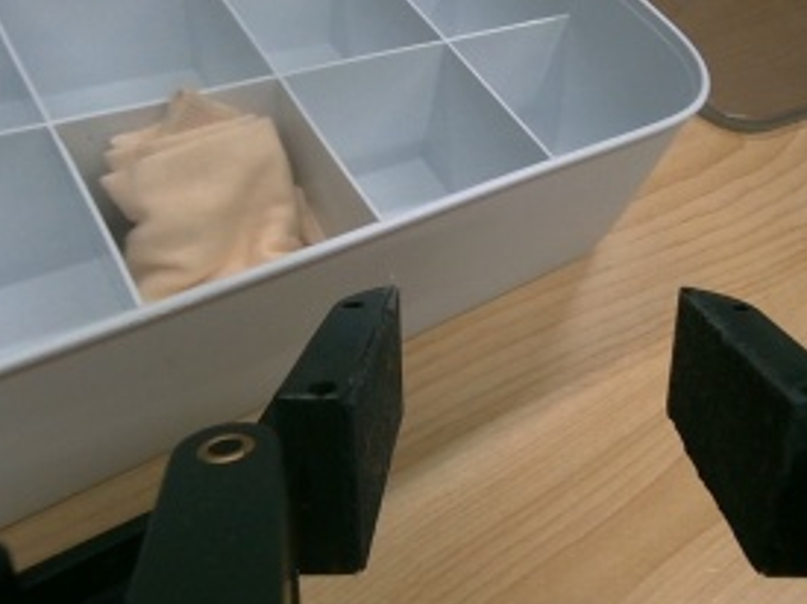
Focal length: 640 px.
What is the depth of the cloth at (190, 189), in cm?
16.9
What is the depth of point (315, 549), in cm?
7.5
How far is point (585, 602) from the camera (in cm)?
18.2
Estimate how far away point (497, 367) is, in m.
0.218
